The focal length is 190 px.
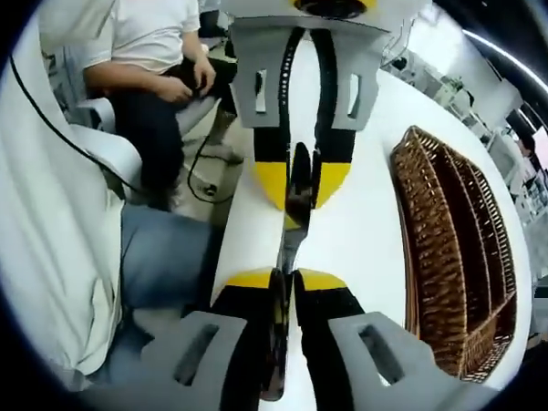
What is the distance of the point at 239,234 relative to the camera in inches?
5.36

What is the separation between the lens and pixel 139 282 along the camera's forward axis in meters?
0.22

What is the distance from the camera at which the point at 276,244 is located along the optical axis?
14.0 centimetres

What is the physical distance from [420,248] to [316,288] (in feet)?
0.47

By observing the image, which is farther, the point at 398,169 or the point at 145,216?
the point at 145,216

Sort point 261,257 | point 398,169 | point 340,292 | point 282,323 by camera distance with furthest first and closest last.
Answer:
point 398,169 > point 261,257 > point 282,323 > point 340,292

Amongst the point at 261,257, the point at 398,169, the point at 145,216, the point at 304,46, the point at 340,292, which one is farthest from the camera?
the point at 304,46

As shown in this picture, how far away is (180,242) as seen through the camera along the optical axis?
0.26 metres

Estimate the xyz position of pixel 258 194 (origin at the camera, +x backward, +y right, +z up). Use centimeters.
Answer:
(-15.6, -1.2, 0.9)

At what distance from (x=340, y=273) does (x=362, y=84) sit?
0.445 feet

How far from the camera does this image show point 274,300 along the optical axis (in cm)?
8.4

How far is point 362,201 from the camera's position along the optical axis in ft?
0.61

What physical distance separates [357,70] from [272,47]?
4.4 centimetres

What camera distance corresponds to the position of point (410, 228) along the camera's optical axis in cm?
17.5

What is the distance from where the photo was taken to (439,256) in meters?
0.13

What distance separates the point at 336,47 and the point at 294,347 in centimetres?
17.4

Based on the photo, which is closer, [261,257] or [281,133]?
[281,133]

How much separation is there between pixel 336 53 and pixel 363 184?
0.16 m

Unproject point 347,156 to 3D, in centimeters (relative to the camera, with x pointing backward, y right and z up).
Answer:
(-11.4, 4.7, 3.1)

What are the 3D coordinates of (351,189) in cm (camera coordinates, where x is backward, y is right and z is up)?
(-19.1, 8.1, 1.6)

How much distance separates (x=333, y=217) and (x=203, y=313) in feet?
0.44

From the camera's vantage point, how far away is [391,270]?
157 mm
